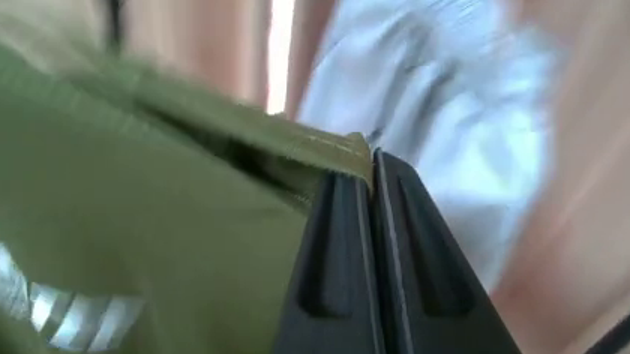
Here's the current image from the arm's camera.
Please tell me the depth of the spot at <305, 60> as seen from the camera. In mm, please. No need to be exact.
756

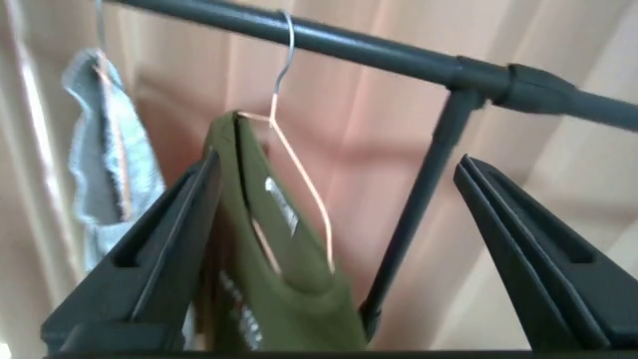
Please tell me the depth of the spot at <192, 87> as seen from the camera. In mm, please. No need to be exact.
482

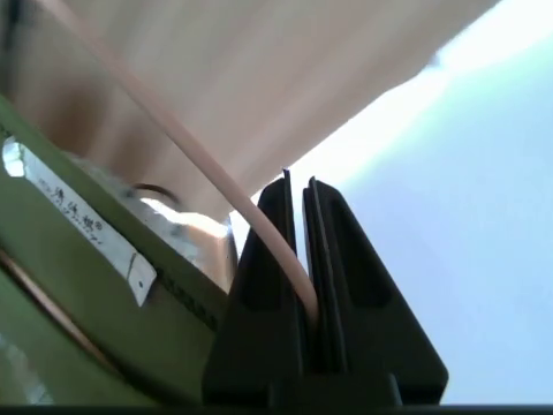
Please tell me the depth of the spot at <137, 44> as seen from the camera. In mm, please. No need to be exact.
768

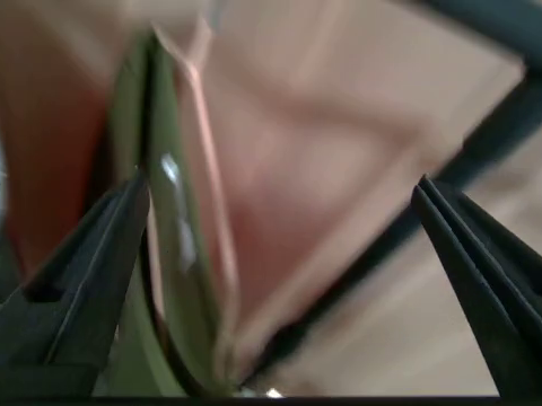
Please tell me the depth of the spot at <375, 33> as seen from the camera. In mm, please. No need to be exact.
348

